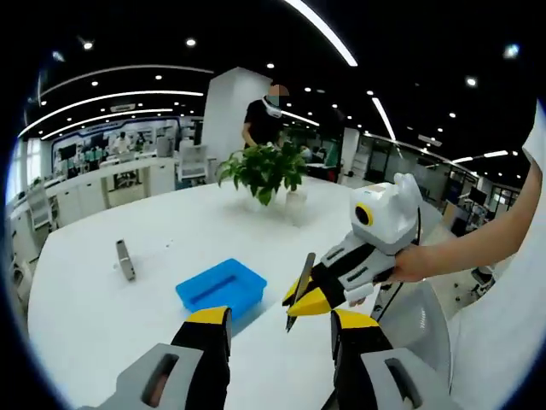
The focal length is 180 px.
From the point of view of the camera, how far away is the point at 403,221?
15.5 centimetres

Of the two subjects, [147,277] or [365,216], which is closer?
[365,216]

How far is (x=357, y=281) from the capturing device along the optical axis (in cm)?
17.1

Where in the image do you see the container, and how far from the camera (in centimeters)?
(223, 286), 40.4 centimeters

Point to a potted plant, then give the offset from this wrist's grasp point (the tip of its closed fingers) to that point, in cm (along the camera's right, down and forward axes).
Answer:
(265, 171), offset (-7.1, -25.1, 54.9)

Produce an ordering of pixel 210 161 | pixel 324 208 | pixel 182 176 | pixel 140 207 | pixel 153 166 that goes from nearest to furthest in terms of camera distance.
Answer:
pixel 140 207 < pixel 324 208 < pixel 153 166 < pixel 182 176 < pixel 210 161

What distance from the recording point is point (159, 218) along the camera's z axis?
0.648m

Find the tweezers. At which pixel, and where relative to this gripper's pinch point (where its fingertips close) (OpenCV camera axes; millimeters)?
(299, 286), offset (14, 14, 78)

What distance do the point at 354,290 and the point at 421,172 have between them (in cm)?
620.4

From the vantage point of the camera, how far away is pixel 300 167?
0.771 meters

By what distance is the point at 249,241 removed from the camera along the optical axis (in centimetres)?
60.9

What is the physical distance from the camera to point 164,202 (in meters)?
0.795

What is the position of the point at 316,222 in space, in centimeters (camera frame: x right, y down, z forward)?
(15.5, 0.3, 82.4)

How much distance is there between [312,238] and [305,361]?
469 millimetres

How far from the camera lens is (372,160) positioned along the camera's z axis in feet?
17.029

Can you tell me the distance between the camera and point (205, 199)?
2.961 feet

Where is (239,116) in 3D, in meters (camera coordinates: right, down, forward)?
(-0.770, -1.837, 2.694)

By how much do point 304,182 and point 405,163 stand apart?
16.509 ft

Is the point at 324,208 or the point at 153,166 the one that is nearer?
the point at 324,208

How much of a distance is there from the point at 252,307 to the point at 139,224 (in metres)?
0.603
